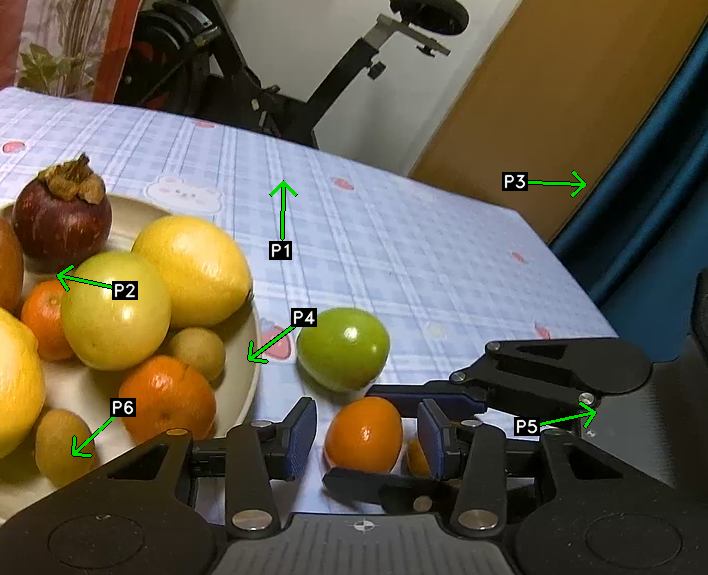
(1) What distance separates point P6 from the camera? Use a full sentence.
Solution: Seen from the camera, point P6 lies at a depth of 3.8 inches.
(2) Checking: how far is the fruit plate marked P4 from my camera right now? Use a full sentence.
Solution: The camera is separated from the fruit plate marked P4 by 6.6 inches.
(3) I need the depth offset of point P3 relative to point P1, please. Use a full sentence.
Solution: From the camera, point P3 is more distant than point P1 by 10.9 inches.
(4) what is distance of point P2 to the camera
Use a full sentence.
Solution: Point P2 has a depth from the camera of 6.2 inches.
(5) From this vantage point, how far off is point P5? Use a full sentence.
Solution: Measured from the camera, point P5 is 5.1 inches away.
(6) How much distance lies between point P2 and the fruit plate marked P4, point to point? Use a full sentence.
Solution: Taking depth into account, point P2 and the fruit plate marked P4 are 4.5 inches apart.
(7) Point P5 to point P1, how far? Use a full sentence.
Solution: The direct distance between point P5 and point P1 works out to 12.7 inches.
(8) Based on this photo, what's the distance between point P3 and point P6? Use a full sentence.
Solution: The direct distance between point P3 and point P6 works out to 31.9 inches.
